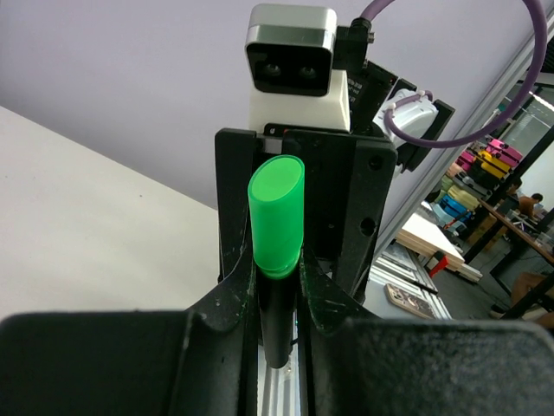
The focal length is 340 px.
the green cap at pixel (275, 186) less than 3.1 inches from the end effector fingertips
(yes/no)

yes

